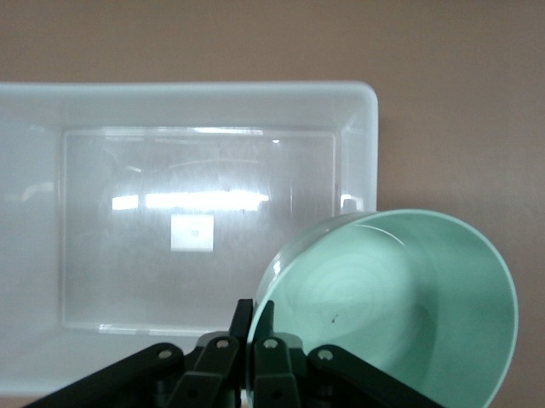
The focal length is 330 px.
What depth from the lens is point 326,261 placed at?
183mm

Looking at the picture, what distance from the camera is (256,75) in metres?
0.339

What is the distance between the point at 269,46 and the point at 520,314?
0.377 metres

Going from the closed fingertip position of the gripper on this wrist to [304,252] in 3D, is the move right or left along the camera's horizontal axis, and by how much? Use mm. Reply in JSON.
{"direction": "right", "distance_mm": 22}

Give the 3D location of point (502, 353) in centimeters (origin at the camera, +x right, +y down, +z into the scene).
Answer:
(10.0, 6.4, 14.4)

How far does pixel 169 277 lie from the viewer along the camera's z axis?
0.343m

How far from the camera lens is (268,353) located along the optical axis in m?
0.113

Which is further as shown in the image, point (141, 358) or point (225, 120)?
point (225, 120)

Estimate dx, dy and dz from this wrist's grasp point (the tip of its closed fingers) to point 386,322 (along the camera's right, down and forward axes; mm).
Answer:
(74, 4, 24)

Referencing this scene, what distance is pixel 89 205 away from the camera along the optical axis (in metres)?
0.344

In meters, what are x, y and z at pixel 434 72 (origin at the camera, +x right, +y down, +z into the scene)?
(0.163, -0.138, 0.334)

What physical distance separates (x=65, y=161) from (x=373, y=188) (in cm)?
31.1

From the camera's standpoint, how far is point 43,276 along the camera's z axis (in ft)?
1.082

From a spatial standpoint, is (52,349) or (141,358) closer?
(141,358)

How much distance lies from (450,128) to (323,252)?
9.43 inches

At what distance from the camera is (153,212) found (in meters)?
0.342

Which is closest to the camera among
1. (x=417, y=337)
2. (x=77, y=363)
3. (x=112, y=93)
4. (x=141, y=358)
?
(x=141, y=358)

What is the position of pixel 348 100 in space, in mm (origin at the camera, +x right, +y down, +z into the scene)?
(57, -83, 256)

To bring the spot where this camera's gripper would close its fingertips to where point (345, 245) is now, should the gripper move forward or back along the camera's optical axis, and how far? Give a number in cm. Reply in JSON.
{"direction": "forward", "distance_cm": 1.9}

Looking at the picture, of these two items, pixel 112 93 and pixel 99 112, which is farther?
pixel 99 112

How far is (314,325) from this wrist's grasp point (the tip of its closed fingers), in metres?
0.040

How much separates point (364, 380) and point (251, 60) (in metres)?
0.321

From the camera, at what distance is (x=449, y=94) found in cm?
33.4

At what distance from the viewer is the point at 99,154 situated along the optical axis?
0.342 m

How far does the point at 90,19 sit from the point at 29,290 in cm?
28.2

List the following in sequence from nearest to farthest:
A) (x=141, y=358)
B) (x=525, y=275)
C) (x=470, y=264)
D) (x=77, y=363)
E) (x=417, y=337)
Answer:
(x=141, y=358) < (x=470, y=264) < (x=417, y=337) < (x=77, y=363) < (x=525, y=275)
